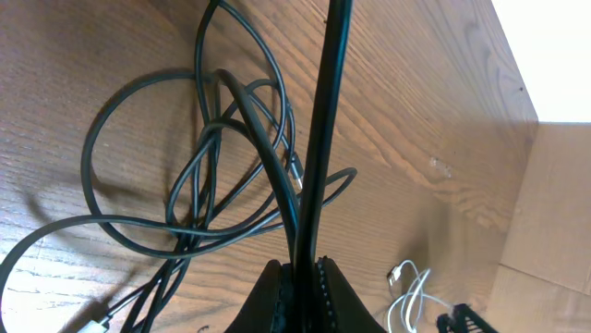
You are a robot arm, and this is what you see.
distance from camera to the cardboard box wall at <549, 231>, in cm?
74.2
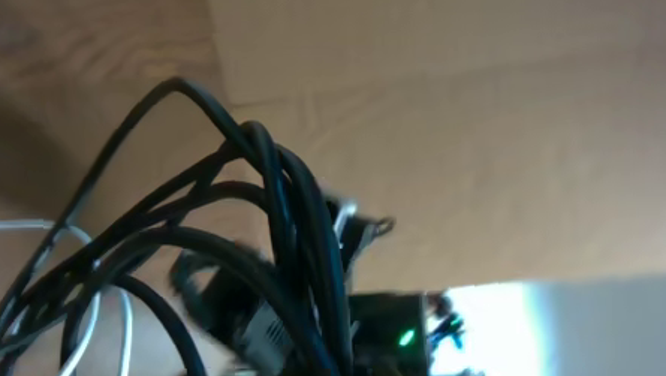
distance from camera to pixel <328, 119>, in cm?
89.1
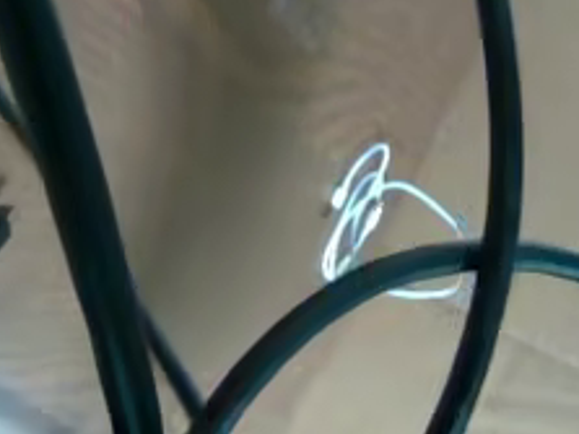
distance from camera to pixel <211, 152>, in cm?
40.8
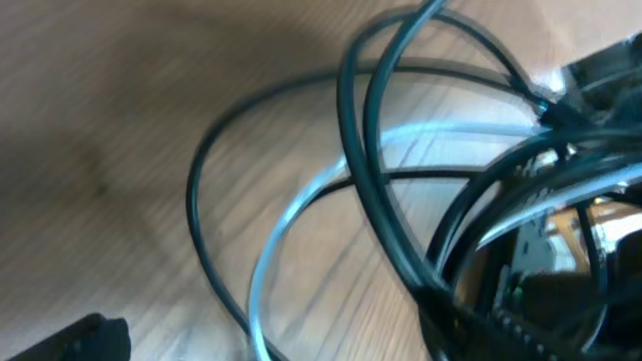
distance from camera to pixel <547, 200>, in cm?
14.8
